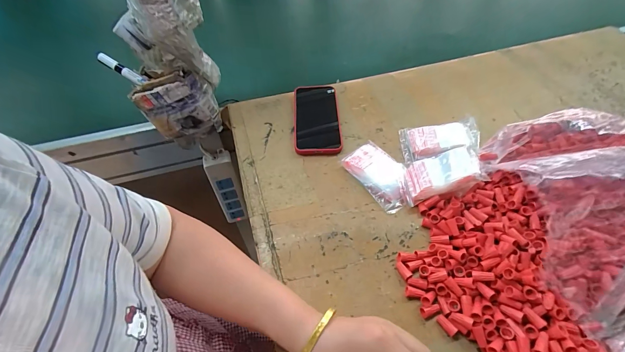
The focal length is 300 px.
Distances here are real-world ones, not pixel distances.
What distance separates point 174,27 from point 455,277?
502 millimetres

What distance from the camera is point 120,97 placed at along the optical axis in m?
1.389

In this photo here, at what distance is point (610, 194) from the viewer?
14.54 inches

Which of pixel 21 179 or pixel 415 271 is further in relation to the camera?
pixel 415 271

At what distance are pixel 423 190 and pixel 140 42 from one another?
508 mm

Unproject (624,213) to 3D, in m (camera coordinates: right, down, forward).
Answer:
(0.377, 0.045, 0.363)

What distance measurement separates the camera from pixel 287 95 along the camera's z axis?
596 mm

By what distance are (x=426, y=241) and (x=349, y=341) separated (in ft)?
0.601

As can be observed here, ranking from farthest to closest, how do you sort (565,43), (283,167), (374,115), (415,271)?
(565,43) → (374,115) → (283,167) → (415,271)

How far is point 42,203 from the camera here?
198 mm

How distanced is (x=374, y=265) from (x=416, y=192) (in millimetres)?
122

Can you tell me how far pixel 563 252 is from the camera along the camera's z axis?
13.58 inches

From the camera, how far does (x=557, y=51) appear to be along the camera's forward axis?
66.5 centimetres

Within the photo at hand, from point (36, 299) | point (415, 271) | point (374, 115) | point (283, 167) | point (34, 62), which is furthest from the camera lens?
point (34, 62)

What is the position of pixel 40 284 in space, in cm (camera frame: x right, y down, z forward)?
(-16.1, 6.4, 17.8)

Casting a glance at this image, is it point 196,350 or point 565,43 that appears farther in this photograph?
point 565,43

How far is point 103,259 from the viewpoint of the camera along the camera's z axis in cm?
22.3

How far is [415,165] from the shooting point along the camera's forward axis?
460 mm

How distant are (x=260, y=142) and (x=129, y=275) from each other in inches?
12.61

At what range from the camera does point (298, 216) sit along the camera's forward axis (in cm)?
43.0

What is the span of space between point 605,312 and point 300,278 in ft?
1.084

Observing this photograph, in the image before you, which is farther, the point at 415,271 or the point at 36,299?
the point at 415,271

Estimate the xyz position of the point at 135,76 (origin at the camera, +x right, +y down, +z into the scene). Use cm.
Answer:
(-30.1, -16.9, 51.1)
